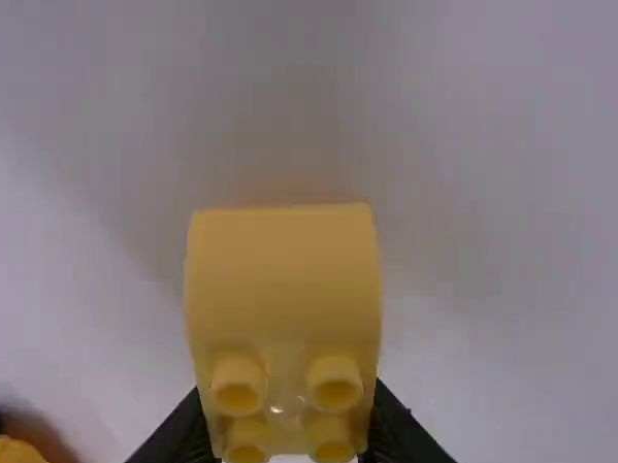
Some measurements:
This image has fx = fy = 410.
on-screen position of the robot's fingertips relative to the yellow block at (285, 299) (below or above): below
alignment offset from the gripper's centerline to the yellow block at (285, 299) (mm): 1 to the left, then 38 up
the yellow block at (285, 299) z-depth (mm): 64
